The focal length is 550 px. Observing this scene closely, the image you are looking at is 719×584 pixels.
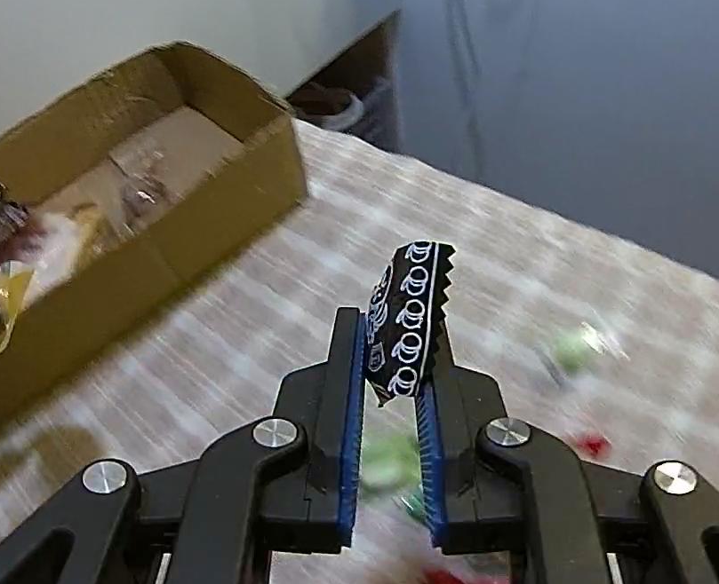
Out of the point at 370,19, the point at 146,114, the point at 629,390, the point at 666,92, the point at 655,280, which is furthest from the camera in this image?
the point at 370,19

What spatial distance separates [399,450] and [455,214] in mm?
142

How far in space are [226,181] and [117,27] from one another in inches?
10.06

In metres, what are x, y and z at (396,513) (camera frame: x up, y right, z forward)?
(-0.095, 0.015, 0.218)

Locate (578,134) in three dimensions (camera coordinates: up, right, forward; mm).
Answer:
(213, 307, 700)

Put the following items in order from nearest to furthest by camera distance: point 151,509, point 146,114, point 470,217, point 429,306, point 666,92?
point 151,509 → point 429,306 → point 470,217 → point 146,114 → point 666,92

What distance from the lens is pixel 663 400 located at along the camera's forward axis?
8.86 inches

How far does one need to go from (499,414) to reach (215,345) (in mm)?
211

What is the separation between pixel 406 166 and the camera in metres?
0.336

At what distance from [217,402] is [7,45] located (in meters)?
0.316

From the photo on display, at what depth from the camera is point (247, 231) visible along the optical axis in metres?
0.306

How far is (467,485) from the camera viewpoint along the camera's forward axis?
7.5 cm

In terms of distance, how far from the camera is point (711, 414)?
21.5cm

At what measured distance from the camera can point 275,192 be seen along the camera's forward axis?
0.303 meters

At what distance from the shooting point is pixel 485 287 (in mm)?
277

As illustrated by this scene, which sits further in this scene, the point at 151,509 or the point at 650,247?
the point at 650,247

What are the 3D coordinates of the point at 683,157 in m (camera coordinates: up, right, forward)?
(0.162, 0.429, 0.617)

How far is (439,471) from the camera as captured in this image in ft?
0.255

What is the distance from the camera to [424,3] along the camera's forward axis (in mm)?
694

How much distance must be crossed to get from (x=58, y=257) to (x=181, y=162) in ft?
0.397

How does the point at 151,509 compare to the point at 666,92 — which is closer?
the point at 151,509

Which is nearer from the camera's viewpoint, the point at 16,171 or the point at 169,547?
the point at 169,547

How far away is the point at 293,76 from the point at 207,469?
24.32 inches
